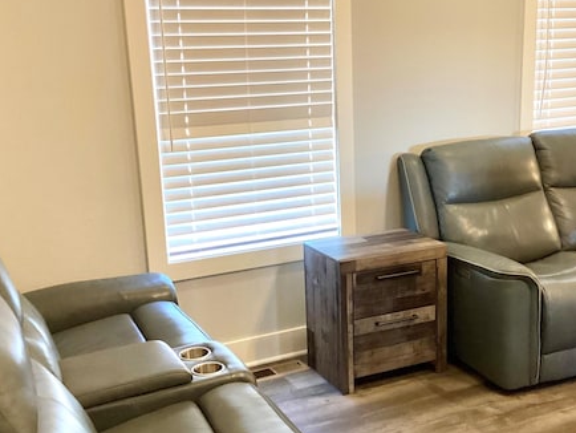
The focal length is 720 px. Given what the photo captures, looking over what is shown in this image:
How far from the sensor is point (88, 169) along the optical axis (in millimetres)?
3087

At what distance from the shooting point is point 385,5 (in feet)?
11.5

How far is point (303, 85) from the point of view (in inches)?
135

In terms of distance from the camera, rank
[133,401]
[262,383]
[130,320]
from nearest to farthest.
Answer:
[133,401] → [130,320] → [262,383]

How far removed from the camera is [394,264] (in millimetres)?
3103

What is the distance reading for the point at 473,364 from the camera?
3.23m

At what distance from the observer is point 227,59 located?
10.6 ft

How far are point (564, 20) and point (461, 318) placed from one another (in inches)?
72.8

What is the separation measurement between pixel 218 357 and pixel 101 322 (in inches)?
25.9

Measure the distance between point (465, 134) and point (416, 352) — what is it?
1.25 m

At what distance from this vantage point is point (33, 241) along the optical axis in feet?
9.99

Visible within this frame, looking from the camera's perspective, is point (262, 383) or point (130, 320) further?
point (262, 383)

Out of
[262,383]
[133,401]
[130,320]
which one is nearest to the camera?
[133,401]

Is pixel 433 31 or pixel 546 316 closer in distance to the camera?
pixel 546 316

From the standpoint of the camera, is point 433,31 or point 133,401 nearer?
point 133,401

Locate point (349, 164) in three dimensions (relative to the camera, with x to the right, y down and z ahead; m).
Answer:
(0.31, -0.26, 3.55)

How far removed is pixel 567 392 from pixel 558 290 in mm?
488

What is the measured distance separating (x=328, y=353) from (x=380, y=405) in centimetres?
35

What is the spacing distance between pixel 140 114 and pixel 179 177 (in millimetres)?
330

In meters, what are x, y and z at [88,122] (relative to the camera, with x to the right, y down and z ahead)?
(-0.83, -0.39, 3.05)

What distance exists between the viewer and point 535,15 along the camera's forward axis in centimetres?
383

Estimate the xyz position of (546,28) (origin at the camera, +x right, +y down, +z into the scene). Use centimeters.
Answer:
(142, -103, 391)

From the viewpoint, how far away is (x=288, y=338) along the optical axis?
3578mm
